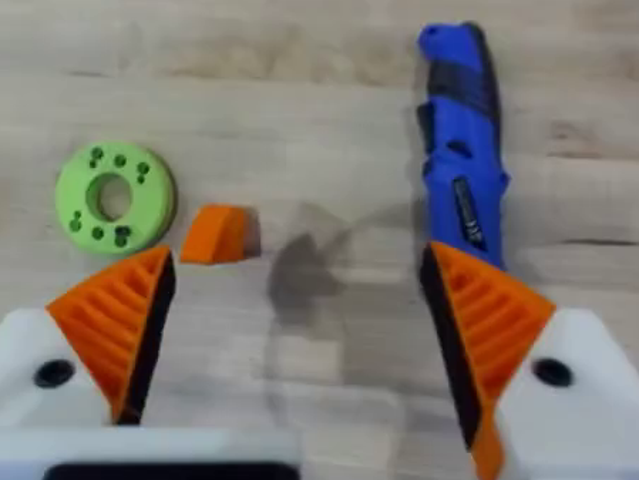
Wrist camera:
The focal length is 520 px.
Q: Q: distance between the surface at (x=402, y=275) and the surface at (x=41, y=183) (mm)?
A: 290 millimetres
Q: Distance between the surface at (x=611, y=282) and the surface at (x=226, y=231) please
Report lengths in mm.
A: 264 millimetres
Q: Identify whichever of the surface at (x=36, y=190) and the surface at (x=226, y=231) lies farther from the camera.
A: The surface at (x=36, y=190)
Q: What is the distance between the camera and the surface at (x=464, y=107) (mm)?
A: 343 millimetres
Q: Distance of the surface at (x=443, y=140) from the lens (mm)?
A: 345 millimetres
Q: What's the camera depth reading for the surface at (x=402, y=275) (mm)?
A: 380 millimetres
